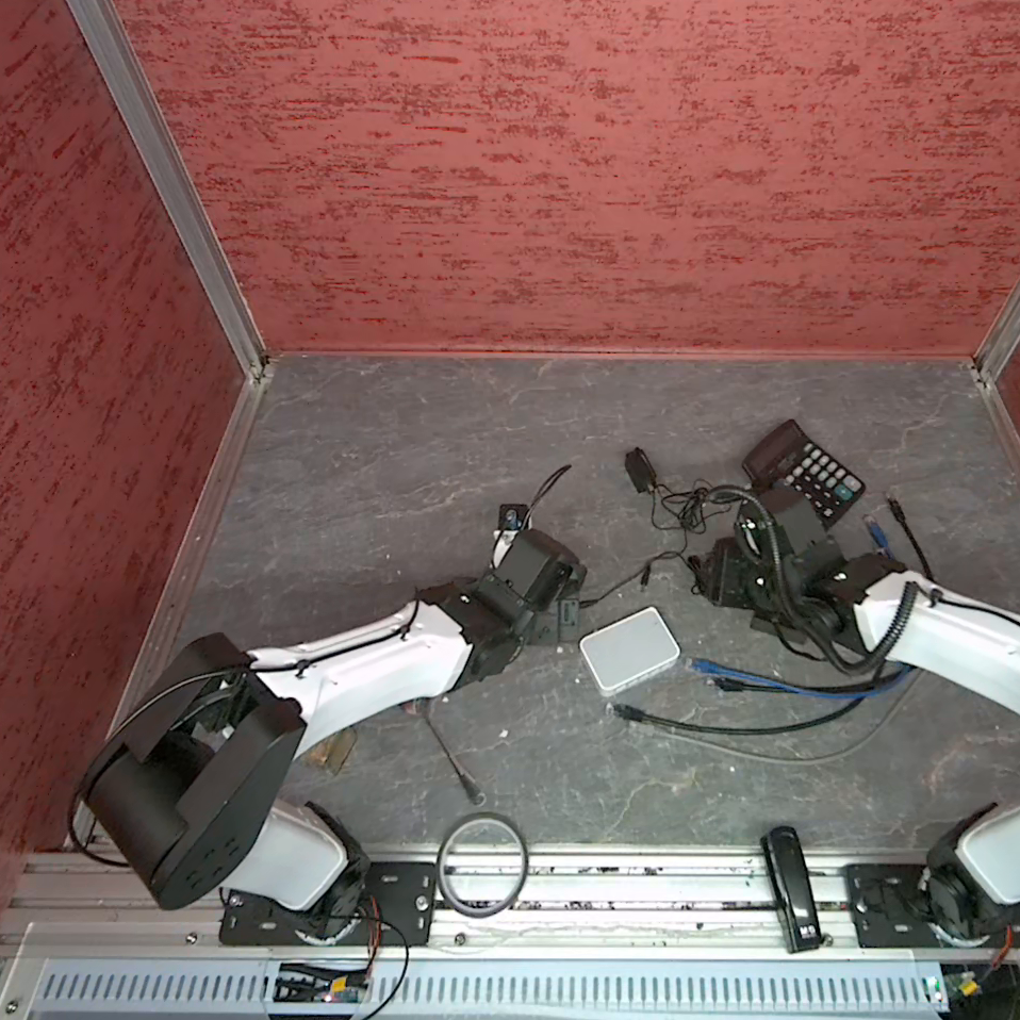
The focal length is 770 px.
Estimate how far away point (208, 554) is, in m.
1.024
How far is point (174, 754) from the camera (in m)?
0.463
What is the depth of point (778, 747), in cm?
85.8
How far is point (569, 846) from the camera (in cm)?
79.6
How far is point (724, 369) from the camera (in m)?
1.236
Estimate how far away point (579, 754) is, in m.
0.855
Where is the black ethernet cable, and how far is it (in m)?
(853, 705), 0.890 m
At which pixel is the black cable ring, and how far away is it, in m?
(520, 838), 0.783 m
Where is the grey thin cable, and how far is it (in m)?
(881, 729), 0.868 m
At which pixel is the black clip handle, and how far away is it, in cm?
(784, 854), 74.9 cm
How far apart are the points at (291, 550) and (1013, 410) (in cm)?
111.5
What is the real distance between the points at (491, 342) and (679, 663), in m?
0.608
